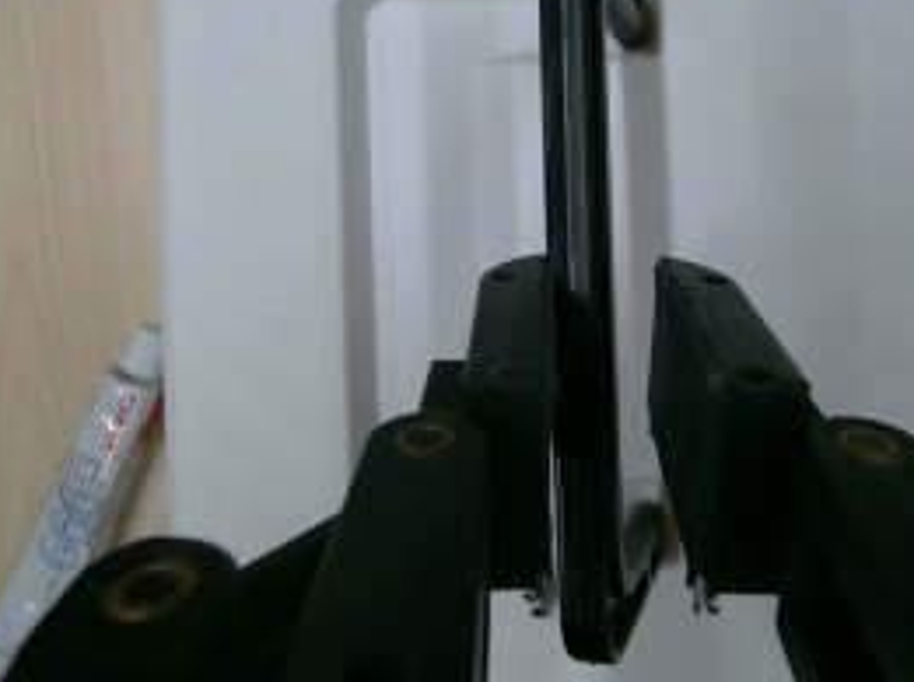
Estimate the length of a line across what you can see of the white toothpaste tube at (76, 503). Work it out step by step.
Real span: about 2.3 cm
Opposite edges: (52, 491), (115, 522)
Span in pixels = sqrt((115 - 52)^2 + (522 - 491)^2) = 70 px
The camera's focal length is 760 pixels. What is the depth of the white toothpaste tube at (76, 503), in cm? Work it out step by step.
Depth = focal length * real span / span in pixels = 760 * 2.3 / 70 = 25.0 cm
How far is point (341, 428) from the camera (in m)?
0.136
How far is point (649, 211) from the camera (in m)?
0.125
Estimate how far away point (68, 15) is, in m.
0.276
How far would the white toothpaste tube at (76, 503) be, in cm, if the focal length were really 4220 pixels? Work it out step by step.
Depth = focal length * real span / span in pixels = 4220 * 2.3 / 70 = 138.7 cm
